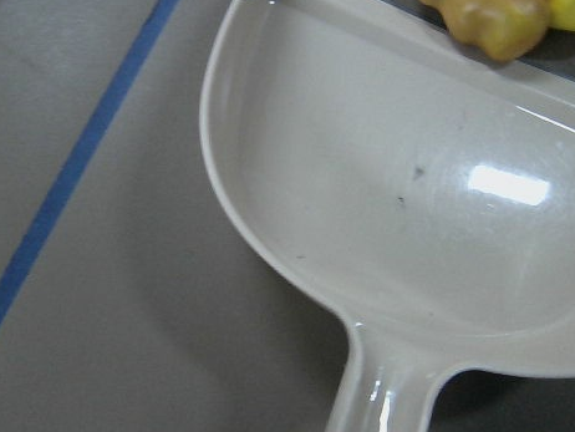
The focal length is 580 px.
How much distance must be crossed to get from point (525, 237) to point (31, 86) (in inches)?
9.60

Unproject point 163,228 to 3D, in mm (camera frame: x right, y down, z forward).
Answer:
(-56, 6, 260)

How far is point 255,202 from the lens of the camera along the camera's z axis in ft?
0.877

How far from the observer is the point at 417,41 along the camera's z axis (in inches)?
11.56

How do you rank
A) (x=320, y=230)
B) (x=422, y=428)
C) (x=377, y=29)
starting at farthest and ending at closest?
1. (x=377, y=29)
2. (x=320, y=230)
3. (x=422, y=428)

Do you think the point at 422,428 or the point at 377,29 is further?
the point at 377,29

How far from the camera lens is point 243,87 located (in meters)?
0.281

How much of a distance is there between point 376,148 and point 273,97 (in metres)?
0.056

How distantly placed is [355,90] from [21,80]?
16.1 cm

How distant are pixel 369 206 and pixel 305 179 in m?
0.032

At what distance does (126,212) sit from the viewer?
260 millimetres

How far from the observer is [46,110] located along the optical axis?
0.269 meters

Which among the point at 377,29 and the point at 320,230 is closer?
the point at 320,230

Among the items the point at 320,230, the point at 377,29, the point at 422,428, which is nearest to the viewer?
the point at 422,428

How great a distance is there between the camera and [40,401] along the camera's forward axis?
237 mm

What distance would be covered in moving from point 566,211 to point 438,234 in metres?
0.065

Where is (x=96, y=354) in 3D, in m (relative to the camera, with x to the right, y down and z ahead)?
(-0.081, 0.059, 0.244)

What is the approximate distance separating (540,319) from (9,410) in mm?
234

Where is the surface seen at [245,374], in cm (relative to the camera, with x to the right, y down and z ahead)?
(-1.8, 6.8, 24.8)

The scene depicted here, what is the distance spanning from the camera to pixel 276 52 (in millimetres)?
288

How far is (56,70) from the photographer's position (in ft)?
0.899

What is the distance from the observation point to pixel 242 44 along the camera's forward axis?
28.3cm
